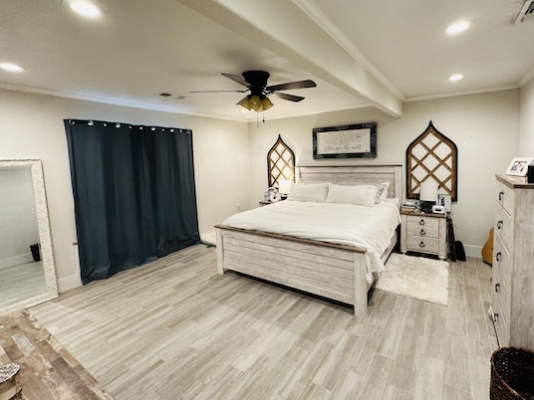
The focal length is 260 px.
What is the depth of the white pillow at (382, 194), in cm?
423.0
